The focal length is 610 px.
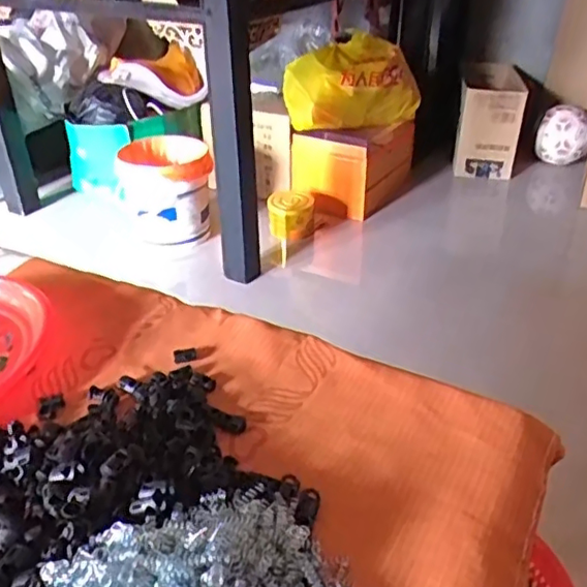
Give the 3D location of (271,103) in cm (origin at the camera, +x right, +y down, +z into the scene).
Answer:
(-7.1, -60.6, 196.4)

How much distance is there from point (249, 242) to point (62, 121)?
0.814 m

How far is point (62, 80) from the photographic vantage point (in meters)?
1.901

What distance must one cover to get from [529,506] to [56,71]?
190.5 cm

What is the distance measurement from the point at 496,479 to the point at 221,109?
3.670ft

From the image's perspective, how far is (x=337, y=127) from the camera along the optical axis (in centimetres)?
181.1

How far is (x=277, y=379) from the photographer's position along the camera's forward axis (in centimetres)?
52.8

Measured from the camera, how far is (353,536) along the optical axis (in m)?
0.391

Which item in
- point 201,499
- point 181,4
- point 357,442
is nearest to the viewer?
point 201,499

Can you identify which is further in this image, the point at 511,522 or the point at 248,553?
the point at 511,522

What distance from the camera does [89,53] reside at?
198.3 cm

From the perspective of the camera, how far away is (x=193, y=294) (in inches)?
80.25

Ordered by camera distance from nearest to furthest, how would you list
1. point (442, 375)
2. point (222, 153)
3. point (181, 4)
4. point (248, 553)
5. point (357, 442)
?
point (248, 553) → point (357, 442) → point (181, 4) → point (222, 153) → point (442, 375)

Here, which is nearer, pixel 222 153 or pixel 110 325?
pixel 110 325

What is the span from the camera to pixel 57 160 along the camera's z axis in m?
2.040

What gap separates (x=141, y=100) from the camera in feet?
6.303

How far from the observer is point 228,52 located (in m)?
1.274

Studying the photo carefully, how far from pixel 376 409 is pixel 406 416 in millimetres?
24

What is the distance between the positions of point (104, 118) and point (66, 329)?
4.708ft

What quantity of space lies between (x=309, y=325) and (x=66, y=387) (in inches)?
64.93

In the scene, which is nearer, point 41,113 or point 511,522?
point 511,522

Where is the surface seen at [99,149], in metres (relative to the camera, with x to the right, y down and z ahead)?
(-0.595, -0.442, 1.887)

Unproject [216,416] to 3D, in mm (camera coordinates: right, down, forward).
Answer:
(-61, 97, 483)
